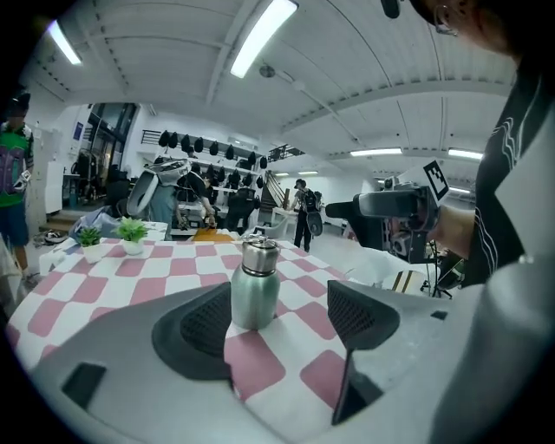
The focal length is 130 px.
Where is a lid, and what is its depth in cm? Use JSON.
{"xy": [261, 251], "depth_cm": 15.5}
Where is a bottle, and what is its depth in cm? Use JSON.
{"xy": [255, 281], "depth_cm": 15.8}
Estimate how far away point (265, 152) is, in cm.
302.2
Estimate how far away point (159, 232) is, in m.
0.68
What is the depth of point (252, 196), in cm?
192.1
